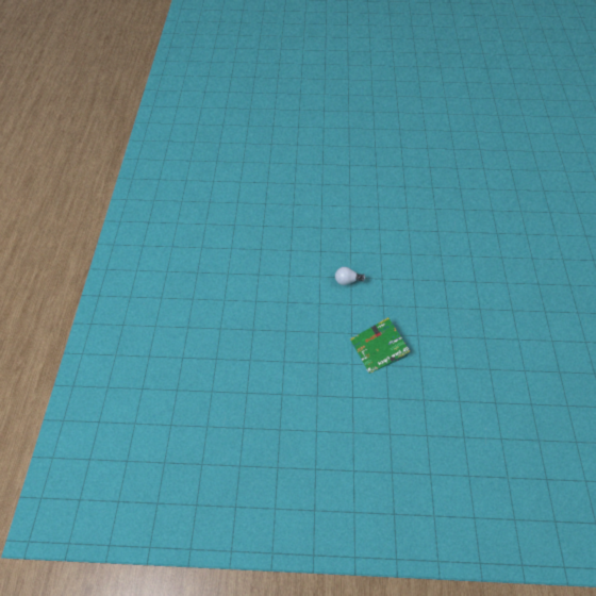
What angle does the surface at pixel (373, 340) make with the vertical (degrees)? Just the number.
72
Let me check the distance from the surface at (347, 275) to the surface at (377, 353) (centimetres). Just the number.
11.3
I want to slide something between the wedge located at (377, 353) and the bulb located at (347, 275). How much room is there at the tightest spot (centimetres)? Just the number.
6.3
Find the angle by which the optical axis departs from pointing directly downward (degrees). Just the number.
30
